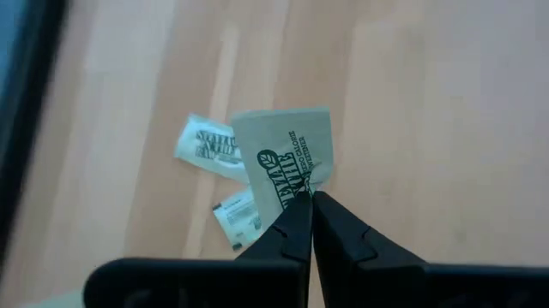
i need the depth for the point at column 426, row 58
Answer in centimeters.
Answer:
Depth: 18.1 centimeters.
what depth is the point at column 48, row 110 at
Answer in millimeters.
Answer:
The depth is 225 millimeters.
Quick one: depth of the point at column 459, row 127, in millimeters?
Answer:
170 millimeters.
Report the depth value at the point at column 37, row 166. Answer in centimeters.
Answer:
Maybe 21.7 centimeters.
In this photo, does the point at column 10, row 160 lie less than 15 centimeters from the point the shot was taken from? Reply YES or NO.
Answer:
NO
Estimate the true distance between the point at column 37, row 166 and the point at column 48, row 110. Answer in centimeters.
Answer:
roughly 4.7 centimeters
